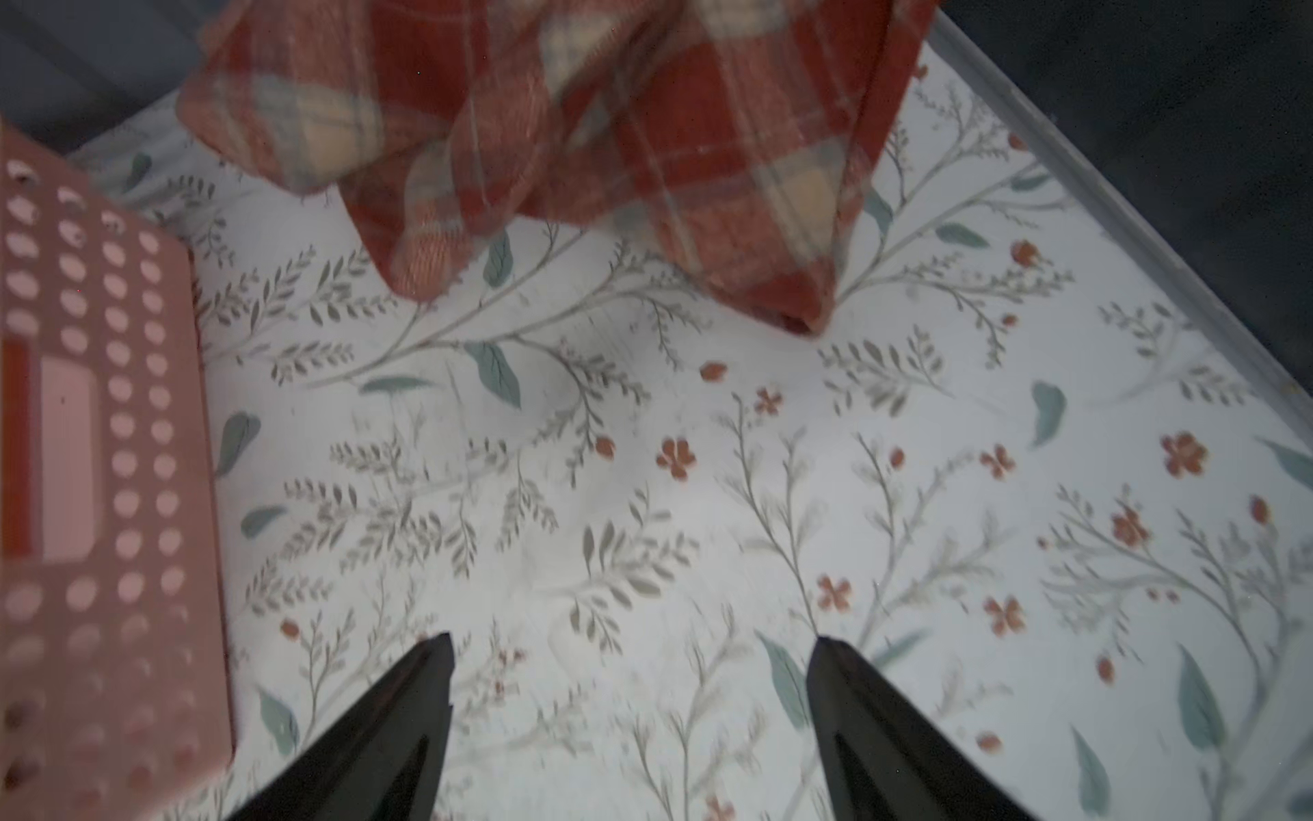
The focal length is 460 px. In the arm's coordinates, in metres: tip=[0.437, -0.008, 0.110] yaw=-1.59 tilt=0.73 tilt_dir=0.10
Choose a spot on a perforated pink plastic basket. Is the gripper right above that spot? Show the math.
Perforated pink plastic basket: pixel (116, 733)
Where the gripper would land: (669, 601)
Error right in the image ≈ -0.195 m
Error up in the image ≈ -0.042 m
Image right, in the arm's axes = (cos(yaw), sin(yaw)) = (cos(-1.59), sin(-1.59)) = (-0.019, -1.000)
Image up, in the arm's axes = (-sin(yaw), cos(yaw)) = (1.000, -0.019)
Move = error right · image right + error up · image up = -0.195 · (-0.019, -1.000) + (-0.042) · (1.000, -0.019) = (-0.038, 0.196) m
Target = tip + move = (0.437, -0.008) + (-0.038, 0.196) = (0.399, 0.188) m
Length of the move = √((-0.038)² + 0.196²) = 0.200 m
Lined up (within 0.02 m)? 0.200 ≥ 0.02, so no
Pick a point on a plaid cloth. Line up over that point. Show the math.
Plaid cloth: pixel (690, 124)
Where the gripper would land: (669, 601)
Error right in the image ≈ 0.012 m
Error up in the image ≈ 0.181 m
Image right, in the arm's axes = (cos(yaw), sin(yaw)) = (cos(-1.59), sin(-1.59)) = (-0.019, -1.000)
Image up, in the arm's axes = (-sin(yaw), cos(yaw)) = (1.000, -0.019)
Move = error right · image right + error up · image up = 0.012 · (-0.019, -1.000) + 0.181 · (1.000, -0.019) = (0.181, -0.015) m
Target = tip + move = (0.437, -0.008) + (0.181, -0.015) = (0.618, -0.023) m
Length of the move = √(0.181² + (-0.015)²) = 0.182 m
Lined up before moving (within 0.02 m)? 0.182 ≥ 0.02, so no
